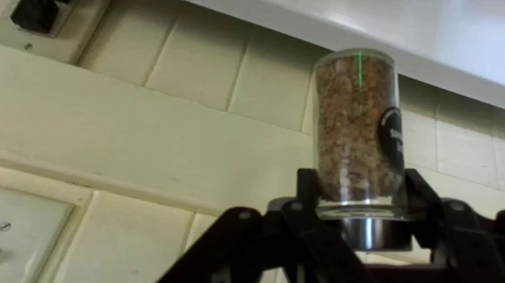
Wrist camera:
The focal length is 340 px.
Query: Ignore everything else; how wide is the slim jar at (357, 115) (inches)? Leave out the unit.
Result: 1.6
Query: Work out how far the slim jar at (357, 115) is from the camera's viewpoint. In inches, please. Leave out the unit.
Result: 5.8
